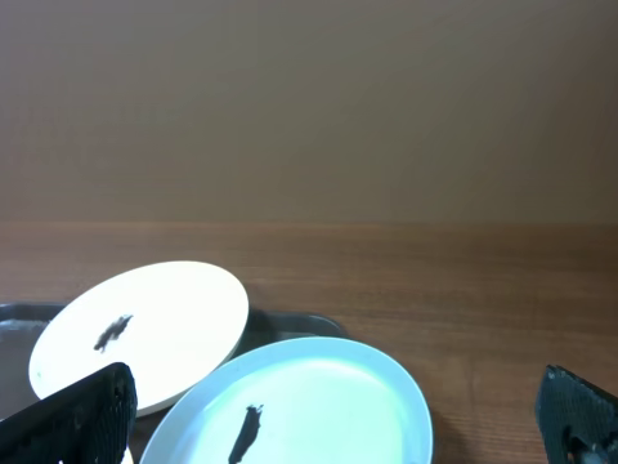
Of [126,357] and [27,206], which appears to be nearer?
[126,357]

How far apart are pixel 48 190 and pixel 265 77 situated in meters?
0.423

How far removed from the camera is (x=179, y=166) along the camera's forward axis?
0.642 metres

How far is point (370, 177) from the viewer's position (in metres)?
0.587

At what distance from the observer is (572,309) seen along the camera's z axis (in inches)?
15.67

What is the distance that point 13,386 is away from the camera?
1.214ft

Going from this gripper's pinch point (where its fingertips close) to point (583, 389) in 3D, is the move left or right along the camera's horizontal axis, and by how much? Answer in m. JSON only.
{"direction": "right", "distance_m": 0.046}

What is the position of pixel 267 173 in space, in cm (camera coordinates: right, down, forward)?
(-6.0, -8.6, 61.7)

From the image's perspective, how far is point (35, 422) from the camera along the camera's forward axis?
6.8cm

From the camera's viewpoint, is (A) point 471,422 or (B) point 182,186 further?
(B) point 182,186

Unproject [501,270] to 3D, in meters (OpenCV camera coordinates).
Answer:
(0.227, 0.045, 0.476)

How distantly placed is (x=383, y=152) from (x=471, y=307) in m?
0.247

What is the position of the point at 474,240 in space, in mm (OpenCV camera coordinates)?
(223, 11, 548)

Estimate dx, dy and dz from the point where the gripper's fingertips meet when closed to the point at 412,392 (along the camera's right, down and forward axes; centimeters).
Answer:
(6.4, 7.4, 18.4)

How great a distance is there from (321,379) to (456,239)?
316 millimetres

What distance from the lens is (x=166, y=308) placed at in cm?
42.5

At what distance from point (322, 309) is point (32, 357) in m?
0.257

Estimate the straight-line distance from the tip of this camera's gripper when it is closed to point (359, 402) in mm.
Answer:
227

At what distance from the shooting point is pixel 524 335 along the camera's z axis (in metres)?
0.372

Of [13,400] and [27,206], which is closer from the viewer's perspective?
[13,400]

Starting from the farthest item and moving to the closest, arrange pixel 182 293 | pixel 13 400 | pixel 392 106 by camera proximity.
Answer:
pixel 392 106
pixel 182 293
pixel 13 400

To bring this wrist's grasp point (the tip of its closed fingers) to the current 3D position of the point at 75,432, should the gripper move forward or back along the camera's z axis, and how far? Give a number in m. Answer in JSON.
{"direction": "back", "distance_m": 0.018}

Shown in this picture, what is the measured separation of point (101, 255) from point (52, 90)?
25.8cm

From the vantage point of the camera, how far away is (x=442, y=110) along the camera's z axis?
1.725ft

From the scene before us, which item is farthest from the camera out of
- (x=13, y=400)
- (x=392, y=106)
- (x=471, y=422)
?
(x=392, y=106)

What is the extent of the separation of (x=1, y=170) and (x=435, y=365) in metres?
0.741

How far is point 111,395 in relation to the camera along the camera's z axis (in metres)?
0.088
